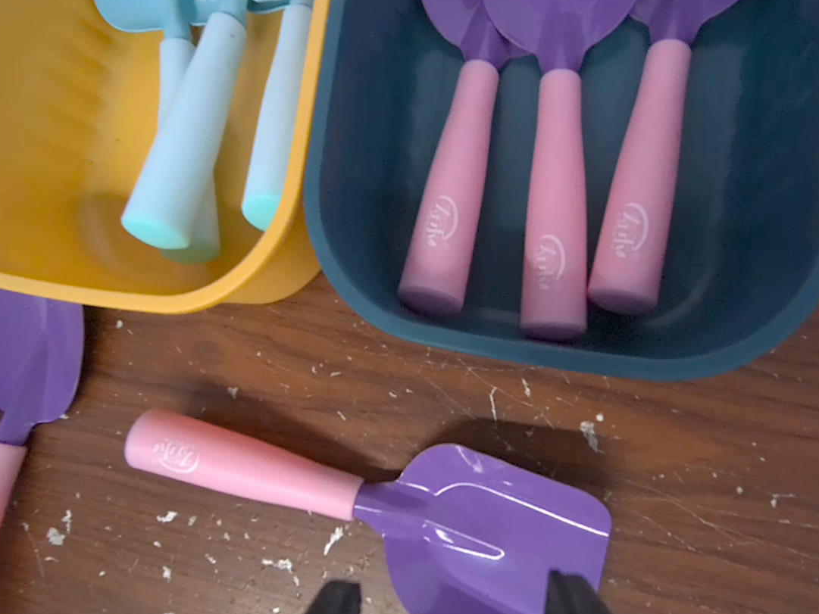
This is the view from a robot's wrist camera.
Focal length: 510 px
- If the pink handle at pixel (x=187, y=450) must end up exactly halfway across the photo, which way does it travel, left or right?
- Right.
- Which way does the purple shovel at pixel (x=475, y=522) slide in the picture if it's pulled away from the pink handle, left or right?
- Right.
